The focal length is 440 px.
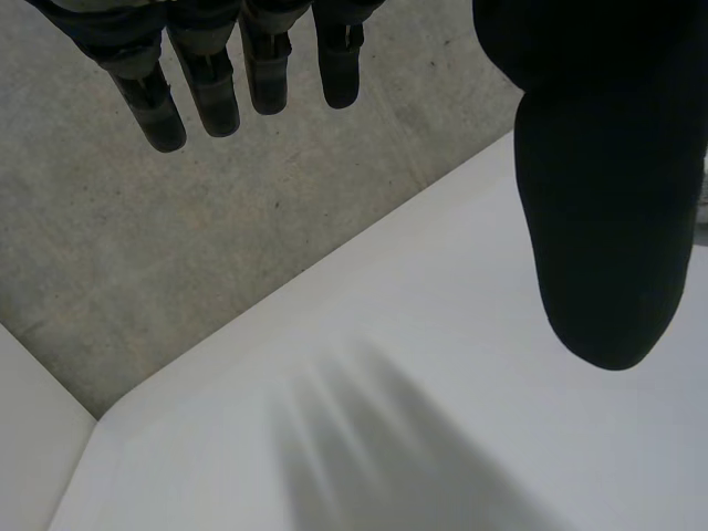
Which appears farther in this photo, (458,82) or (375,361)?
(458,82)

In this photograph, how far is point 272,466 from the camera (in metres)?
0.296

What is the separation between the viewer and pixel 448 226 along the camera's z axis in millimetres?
494

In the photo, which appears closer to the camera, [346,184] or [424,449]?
[424,449]

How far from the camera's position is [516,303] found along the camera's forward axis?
310 millimetres

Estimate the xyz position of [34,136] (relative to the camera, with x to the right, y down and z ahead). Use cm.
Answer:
(-37.3, -15.5, 50.1)

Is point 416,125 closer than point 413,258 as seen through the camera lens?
No

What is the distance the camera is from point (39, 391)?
1.619ft

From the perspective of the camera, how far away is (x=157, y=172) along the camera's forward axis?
549 millimetres

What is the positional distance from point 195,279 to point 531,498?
503 millimetres

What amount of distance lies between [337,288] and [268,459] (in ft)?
0.777

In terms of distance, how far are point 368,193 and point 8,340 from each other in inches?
19.31

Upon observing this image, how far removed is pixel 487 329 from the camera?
0.996ft

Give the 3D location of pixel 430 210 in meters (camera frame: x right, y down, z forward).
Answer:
(0.099, -0.077, 0.569)

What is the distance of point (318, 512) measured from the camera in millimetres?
242

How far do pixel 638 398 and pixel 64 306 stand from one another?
23.77 inches

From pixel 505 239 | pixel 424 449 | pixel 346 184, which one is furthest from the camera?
pixel 346 184

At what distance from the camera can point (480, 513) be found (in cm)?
19.4

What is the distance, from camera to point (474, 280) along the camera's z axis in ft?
1.211

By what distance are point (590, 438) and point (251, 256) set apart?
0.490 m

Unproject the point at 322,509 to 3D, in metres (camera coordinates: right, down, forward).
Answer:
(-0.018, 0.135, 0.243)

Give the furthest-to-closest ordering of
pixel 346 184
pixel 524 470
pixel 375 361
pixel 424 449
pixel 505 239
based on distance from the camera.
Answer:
1. pixel 346 184
2. pixel 505 239
3. pixel 375 361
4. pixel 424 449
5. pixel 524 470

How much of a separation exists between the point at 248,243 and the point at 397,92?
30.9 centimetres
